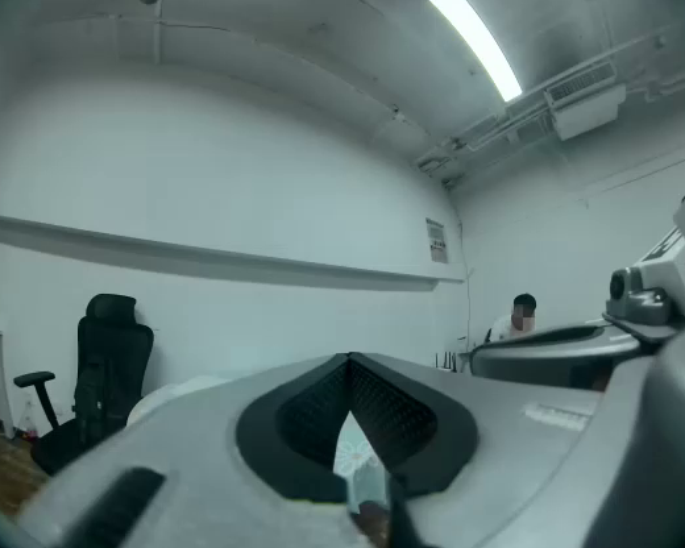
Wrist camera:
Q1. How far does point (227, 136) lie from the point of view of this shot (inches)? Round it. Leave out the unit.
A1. 45

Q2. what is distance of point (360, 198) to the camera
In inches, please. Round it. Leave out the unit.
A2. 69

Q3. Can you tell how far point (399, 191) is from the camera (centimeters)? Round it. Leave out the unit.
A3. 210

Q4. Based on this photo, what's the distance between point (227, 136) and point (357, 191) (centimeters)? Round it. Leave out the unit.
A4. 118

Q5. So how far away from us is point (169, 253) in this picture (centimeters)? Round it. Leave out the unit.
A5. 102

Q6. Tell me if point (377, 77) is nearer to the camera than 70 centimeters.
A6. no

